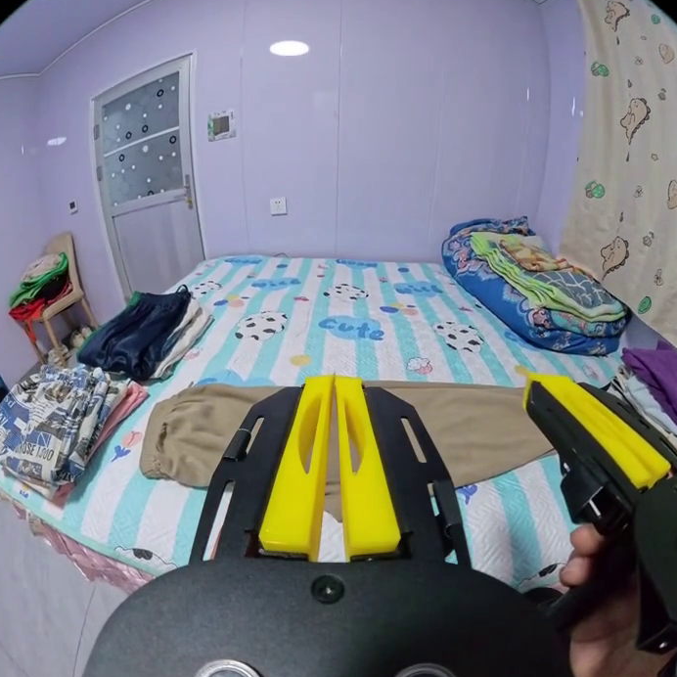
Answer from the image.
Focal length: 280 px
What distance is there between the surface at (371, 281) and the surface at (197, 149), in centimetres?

Around 145 cm, point to point.

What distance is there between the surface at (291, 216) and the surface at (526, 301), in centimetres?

Around 142 cm, point to point.

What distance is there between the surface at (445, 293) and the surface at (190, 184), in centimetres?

Around 177 cm, point to point.

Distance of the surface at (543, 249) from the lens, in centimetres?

Estimated at 131 cm.

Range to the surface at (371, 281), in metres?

It's roughly 1.45 m from the lens.

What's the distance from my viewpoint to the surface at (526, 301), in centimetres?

I'd say 95 cm.

